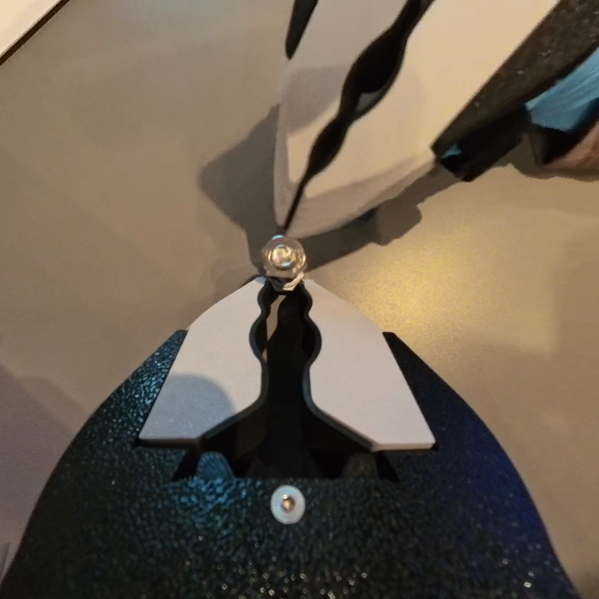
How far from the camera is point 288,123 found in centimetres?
10.3

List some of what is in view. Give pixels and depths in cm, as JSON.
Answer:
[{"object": "bolt", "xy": [284, 257], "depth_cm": 11.1}, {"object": "nut", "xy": [284, 285], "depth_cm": 12.4}, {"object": "grey tabletop", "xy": [90, 202], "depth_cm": 15.2}]

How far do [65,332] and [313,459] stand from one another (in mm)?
135

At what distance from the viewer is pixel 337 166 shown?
0.324ft

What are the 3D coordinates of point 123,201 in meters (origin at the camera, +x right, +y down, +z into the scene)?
(-0.097, -0.053, 0.153)

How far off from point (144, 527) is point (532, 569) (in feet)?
0.205

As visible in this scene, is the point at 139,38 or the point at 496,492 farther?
the point at 139,38

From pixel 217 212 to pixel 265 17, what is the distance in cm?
13.5

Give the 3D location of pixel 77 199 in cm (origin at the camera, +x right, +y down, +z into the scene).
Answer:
(-12.3, -5.5, 15.2)

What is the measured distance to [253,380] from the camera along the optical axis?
7.6 cm

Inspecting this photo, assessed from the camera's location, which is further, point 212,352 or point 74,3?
point 74,3

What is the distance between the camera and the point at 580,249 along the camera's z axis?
0.526 feet

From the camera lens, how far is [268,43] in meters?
0.179

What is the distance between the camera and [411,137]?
9.0 centimetres

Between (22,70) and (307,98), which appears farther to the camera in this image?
(22,70)

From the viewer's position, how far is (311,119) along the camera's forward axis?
100 millimetres

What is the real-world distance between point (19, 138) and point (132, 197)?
0.254 ft

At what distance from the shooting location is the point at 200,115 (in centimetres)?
16.7
